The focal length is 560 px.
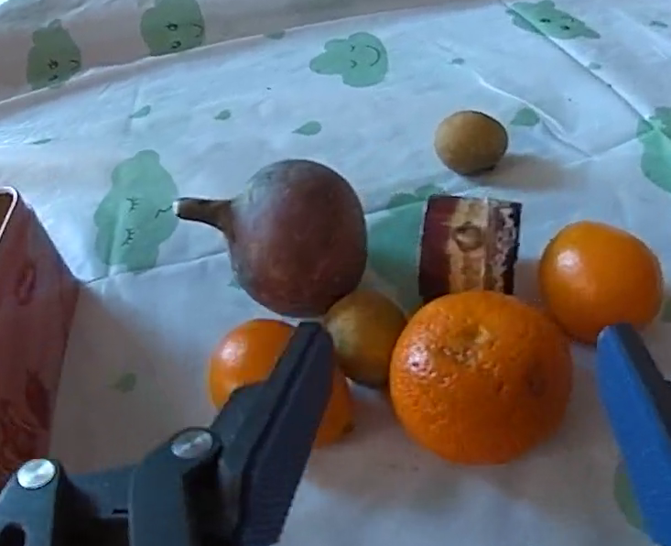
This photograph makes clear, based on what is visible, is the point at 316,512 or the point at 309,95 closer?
the point at 316,512

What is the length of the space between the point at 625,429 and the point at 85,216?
0.228 metres

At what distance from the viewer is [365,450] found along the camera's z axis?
150 mm

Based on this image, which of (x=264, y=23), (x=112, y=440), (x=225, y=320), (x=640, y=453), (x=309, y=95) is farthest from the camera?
(x=264, y=23)

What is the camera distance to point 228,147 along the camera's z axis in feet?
0.834

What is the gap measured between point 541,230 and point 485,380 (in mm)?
89

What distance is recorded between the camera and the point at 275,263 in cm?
15.7

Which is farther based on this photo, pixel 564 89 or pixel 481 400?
pixel 564 89

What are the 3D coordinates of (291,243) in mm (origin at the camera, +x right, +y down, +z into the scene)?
(-12, -8, 156)

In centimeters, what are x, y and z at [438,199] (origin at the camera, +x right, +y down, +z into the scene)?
(3.1, -2.2, 16.6)

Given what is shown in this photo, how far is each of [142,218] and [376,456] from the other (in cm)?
14.3

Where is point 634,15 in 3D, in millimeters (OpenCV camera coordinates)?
(191, -167, 297)

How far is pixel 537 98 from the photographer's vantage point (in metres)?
0.242

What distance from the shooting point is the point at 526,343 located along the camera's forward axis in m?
0.125

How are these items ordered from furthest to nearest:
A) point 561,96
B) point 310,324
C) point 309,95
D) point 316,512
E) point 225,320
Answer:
point 309,95 > point 561,96 > point 225,320 > point 316,512 > point 310,324

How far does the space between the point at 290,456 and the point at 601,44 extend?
0.288 metres

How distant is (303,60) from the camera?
0.999ft

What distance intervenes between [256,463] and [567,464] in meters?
0.094

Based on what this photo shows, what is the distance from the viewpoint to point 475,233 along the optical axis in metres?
0.156

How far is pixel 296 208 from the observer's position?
15.8 centimetres

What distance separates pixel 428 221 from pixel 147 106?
20.2cm

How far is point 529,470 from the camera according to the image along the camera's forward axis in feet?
0.449

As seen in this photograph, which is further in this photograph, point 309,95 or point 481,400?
point 309,95
